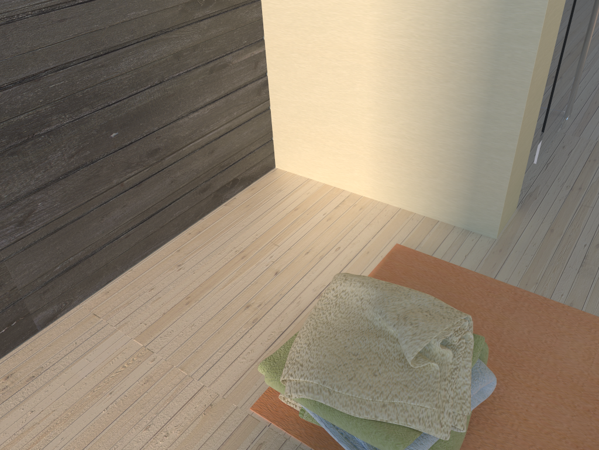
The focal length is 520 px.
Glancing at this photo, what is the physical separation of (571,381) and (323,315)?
1.94 ft

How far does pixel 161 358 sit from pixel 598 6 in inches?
79.9

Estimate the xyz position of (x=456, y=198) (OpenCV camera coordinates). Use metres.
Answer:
(0.50, -0.08, 1.64)

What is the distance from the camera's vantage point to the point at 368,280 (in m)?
1.23

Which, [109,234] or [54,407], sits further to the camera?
[109,234]

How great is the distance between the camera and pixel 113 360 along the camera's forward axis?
1.31m

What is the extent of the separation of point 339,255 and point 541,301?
22.8 inches

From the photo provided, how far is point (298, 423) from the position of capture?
44.8 inches

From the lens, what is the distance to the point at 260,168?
1.98 meters

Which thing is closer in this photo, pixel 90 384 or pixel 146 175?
pixel 90 384

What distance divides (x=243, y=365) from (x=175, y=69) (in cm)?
85

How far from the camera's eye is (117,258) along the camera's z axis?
1543 millimetres

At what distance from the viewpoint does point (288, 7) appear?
1650 mm

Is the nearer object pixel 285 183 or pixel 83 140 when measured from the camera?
pixel 83 140

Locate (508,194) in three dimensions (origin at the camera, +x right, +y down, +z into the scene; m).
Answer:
(0.63, -0.09, 1.56)

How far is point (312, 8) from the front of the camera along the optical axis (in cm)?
160

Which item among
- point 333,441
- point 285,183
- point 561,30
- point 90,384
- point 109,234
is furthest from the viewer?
point 561,30

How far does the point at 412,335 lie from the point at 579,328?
55 cm

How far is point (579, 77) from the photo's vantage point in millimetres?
2178

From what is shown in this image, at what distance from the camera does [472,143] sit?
1.51 meters

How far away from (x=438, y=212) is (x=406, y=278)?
0.32m

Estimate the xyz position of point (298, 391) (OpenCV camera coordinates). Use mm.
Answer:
(-2, 326, 1021)

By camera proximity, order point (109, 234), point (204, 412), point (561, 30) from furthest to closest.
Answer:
point (561, 30) → point (109, 234) → point (204, 412)
